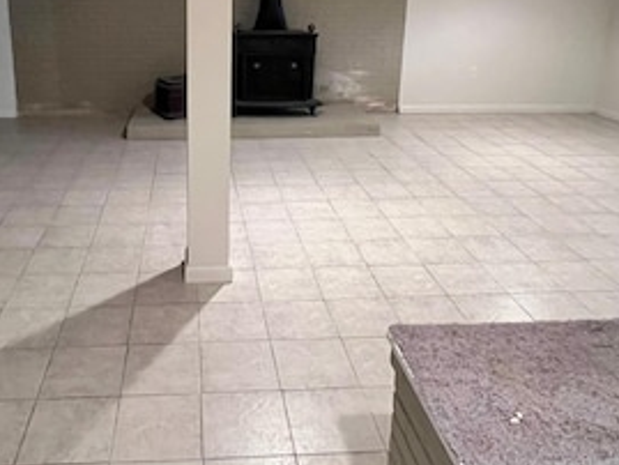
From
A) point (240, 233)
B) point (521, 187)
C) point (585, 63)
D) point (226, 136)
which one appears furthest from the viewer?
point (585, 63)

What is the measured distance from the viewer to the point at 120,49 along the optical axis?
6.07 meters

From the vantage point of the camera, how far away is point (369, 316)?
3.20m

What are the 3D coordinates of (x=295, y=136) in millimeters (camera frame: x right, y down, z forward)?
(-179, -1012, 6054)

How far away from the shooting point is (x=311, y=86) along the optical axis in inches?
246

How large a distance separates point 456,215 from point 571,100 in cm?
395

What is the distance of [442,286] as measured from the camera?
3.51 m

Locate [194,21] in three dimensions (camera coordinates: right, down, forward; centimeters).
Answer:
(-57, -104, 272)

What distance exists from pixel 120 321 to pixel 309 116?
380cm

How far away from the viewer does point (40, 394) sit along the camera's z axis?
2.47 meters

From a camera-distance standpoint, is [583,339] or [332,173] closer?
[583,339]

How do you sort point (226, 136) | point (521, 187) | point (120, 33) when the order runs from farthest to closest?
point (120, 33)
point (521, 187)
point (226, 136)

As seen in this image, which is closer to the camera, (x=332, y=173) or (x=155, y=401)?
(x=155, y=401)

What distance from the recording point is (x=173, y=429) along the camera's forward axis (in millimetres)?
2390

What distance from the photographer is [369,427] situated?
252 cm

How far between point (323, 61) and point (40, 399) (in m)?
5.14

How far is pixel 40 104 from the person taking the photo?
6149 millimetres

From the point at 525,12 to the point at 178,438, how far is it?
637 centimetres

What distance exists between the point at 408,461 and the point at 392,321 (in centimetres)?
133

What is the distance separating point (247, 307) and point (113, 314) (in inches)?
26.8

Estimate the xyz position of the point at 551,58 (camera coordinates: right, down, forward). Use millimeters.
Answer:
(2774, -2102, 7194)

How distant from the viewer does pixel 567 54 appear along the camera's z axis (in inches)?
283

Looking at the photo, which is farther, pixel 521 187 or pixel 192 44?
pixel 521 187
